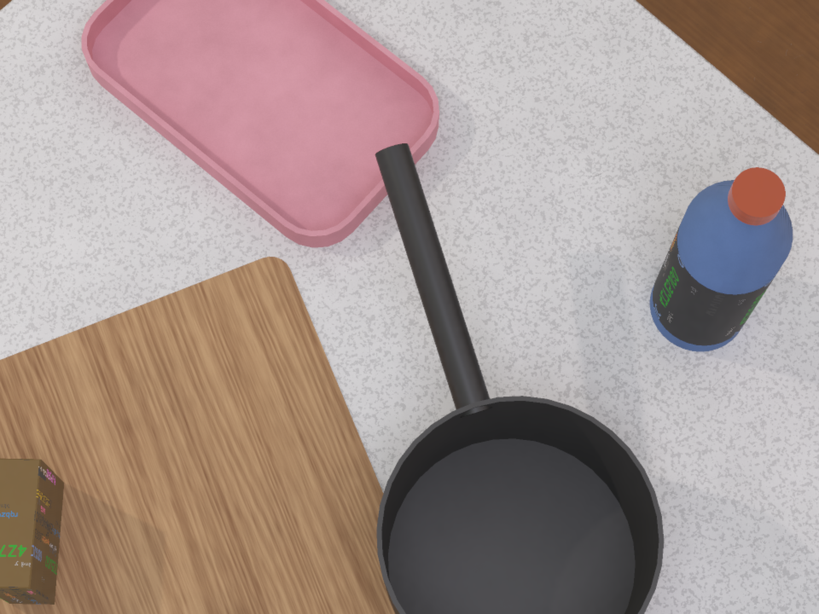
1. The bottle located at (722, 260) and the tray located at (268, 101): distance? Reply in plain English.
About 36.5 cm.
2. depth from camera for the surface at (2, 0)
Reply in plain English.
Approximately 198.8 cm.
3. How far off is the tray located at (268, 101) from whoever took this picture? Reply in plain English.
Maybe 117.7 cm.
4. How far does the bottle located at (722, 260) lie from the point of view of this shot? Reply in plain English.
Its depth is about 97.6 cm.
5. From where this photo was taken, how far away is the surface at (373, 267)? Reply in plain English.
The camera is 114.3 cm from the surface at (373, 267).
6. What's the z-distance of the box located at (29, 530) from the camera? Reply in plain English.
101.4 cm, roughly.
